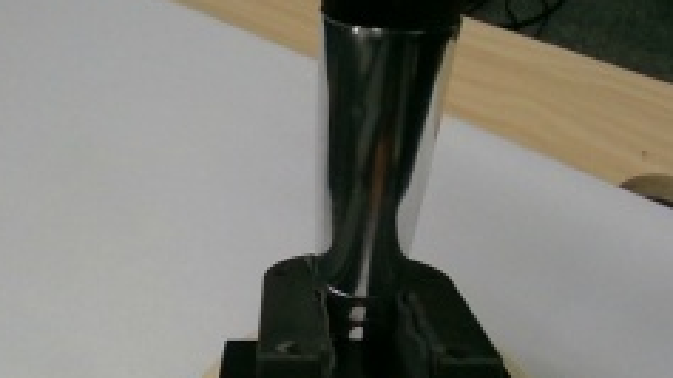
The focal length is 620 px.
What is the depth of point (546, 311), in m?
0.255
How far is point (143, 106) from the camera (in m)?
0.378
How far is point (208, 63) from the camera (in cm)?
38.7
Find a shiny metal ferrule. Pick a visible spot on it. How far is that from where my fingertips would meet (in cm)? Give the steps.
Where the fingertips would meet: at (337, 297), depth ≈ 11.2 cm
Shiny metal ferrule: at (384, 78), depth ≈ 6.8 cm
Forward = object depth - fingertip depth = 6.8 - 11.2 = -4.4 cm
Right of the fingertips ≈ 0.2 cm
Down from the fingertips ≈ -2.7 cm
Total distance = √(forward² + right² + down²) = √((-4.4)² + 0.2² + (-2.7)²) = 5.2 cm
